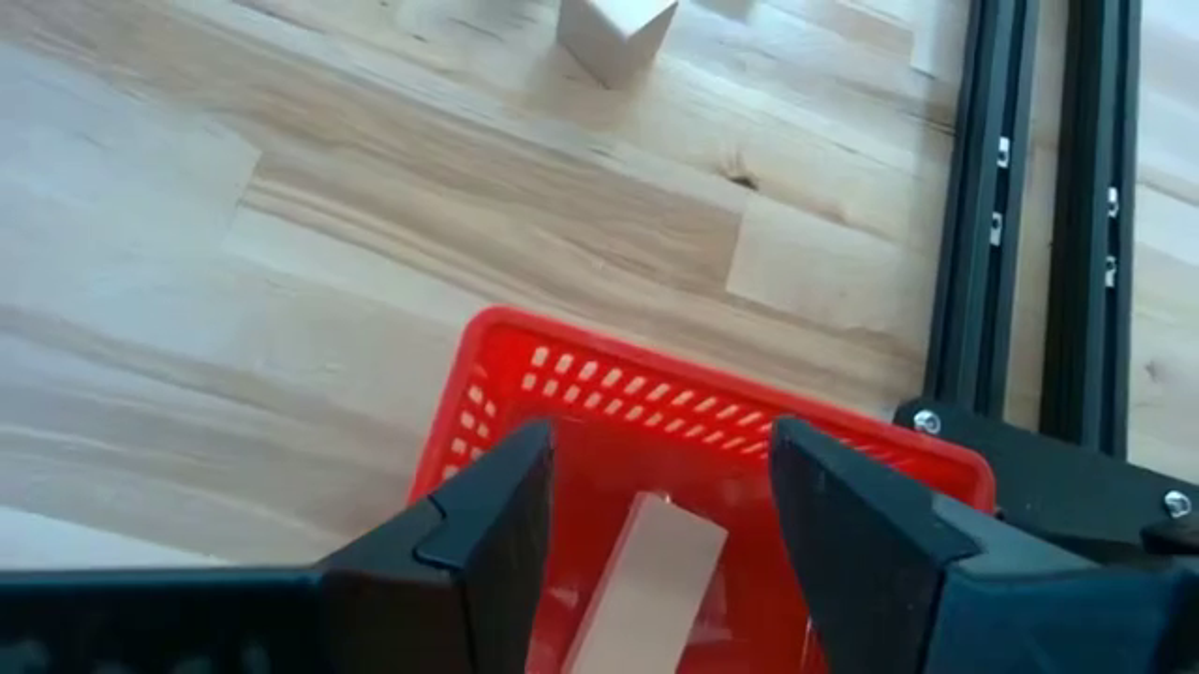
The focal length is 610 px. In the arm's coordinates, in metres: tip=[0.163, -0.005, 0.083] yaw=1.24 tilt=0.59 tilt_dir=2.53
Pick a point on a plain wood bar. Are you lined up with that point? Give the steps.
Plain wood bar: pixel (645, 581)
Spot straight below the gripper: (590, 452)
Offset right in the image: about 0.014 m
Offset up in the image: about -0.038 m
Image right, in the arm's axes = (cos(yaw), sin(yaw)) = (cos(1.24), sin(1.24)) = (0.325, 0.946)
Image up, in the arm's axes = (-sin(yaw), cos(yaw)) = (-0.946, 0.325)
Move = offset right * image right + offset up * image up = 0.014 * (0.325, 0.946) + (-0.038) * (-0.946, 0.325) = (0.040, 0.001) m
Target = tip + move = (0.163, -0.005) + (0.040, 0.001) = (0.203, -0.004) m
Length of the move = sqrt(0.040^2 + 0.001^2) = 0.040 m
Lined up (within 0.02 m)? 0.040 >= 0.02, so no
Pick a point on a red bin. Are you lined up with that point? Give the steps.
Red bin: pixel (561, 382)
Spot straight below the gripper: (590, 452)
Offset right in the image: about -0.012 m
Offset up in the image: about 0.020 m
Image right, in the arm's axes = (cos(yaw), sin(yaw)) = (cos(1.24), sin(1.24)) = (0.325, 0.946)
Image up, in the arm's axes = (-sin(yaw), cos(yaw)) = (-0.946, 0.325)
Move = offset right * image right + offset up * image up = -0.012 * (0.325, 0.946) + 0.020 * (-0.946, 0.325) = (-0.023, -0.005) m
Target = tip + move = (0.163, -0.005) + (-0.023, -0.005) = (0.140, -0.010) m
Length of the move = sqrt((-0.023)^2 + (-0.005)^2) = 0.024 m
Lined up (within 0.02 m)? 0.024 >= 0.02, so no
